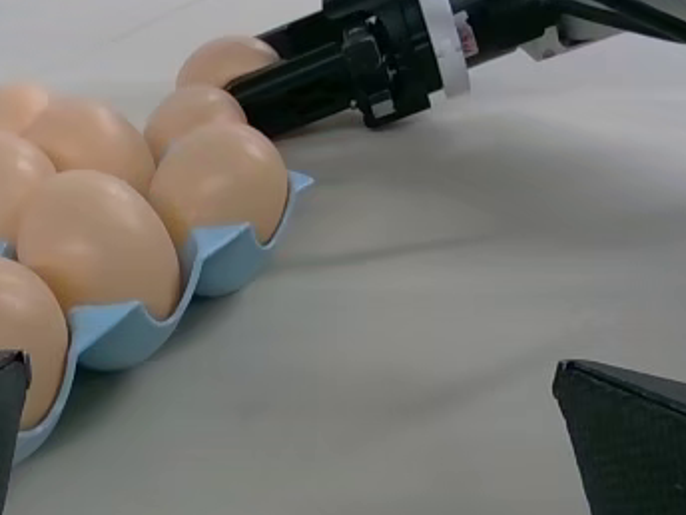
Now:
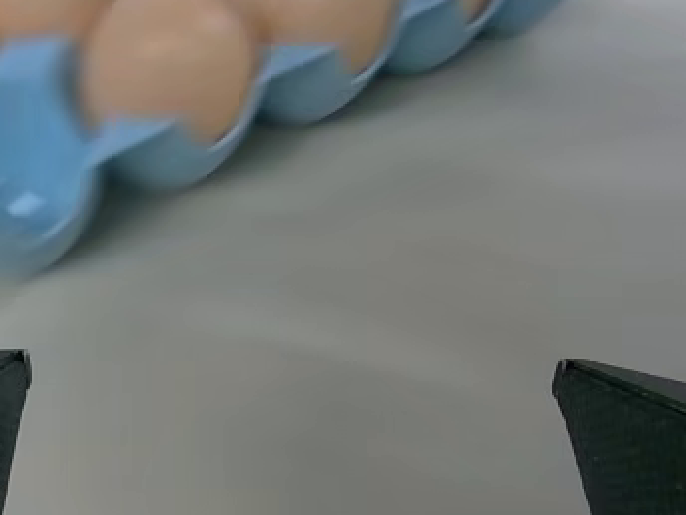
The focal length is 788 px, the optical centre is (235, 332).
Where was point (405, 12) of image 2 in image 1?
[83, 330]
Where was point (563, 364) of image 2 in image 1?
on the gripper
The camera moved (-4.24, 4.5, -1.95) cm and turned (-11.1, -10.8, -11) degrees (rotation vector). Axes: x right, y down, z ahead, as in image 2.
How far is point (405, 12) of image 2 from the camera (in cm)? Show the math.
Same point in image 1: (83, 330)
Lens distortion: small
Corrected for the turn = (83, 330) rotated by (11.1, 10.8, 11) degrees = (249, 162)
Disparity in x = 249 − 405 = -156 px
Pixels from centre = 249 − 235 = 14 px
Depth = (focal length × move right − pixels from centre × move ahead) / disparity = (788 × (-4.24) − 14 × (-1.95)) / (-156) = (-3341.12 − (-27.3)) / (-156) = -3313.82 / (-156) = 21.2 cm
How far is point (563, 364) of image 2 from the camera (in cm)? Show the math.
Same point in image 1: it moves with the camera, so can't triangulate
Depth ≈ 10.5 cm
